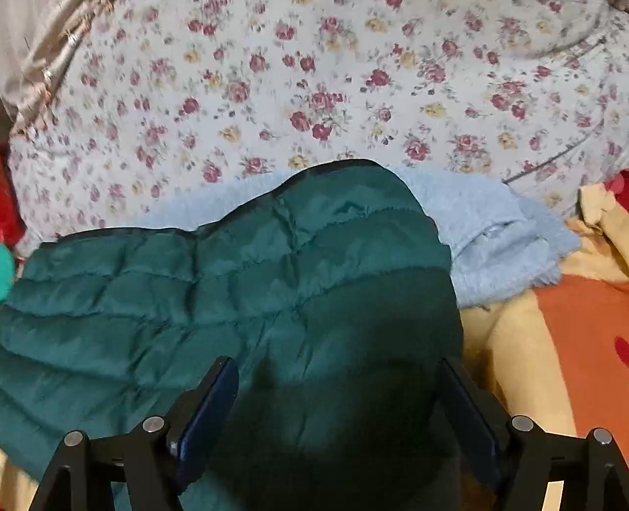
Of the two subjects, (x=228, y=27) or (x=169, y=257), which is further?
(x=228, y=27)

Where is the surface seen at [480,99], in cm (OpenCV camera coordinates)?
(20.7, -20.5, 31.5)

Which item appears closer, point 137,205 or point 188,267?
point 188,267

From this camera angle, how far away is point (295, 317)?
0.502 feet

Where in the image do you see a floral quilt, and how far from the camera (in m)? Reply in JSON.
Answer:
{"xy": [329, 77], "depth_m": 0.341}

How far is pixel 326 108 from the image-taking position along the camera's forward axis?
0.348 meters

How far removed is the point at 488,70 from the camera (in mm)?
315

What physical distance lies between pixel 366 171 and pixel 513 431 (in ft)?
0.577

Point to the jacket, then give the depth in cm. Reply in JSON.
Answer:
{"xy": [239, 296], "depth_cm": 17.7}

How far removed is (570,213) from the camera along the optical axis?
30.2cm

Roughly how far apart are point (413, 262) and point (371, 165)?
0.281 ft

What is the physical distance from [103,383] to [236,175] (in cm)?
30.0

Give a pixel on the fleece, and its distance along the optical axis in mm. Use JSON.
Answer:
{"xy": [493, 236], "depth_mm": 250}

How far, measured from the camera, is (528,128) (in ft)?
0.980

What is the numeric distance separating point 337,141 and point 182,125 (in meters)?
0.223

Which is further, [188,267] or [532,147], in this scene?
[532,147]

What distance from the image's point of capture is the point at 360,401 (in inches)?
4.47

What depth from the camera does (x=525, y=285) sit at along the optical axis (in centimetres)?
22.8

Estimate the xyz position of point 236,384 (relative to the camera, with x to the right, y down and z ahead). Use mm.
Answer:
(-31, 50, 109)

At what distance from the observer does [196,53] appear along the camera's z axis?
0.350 meters
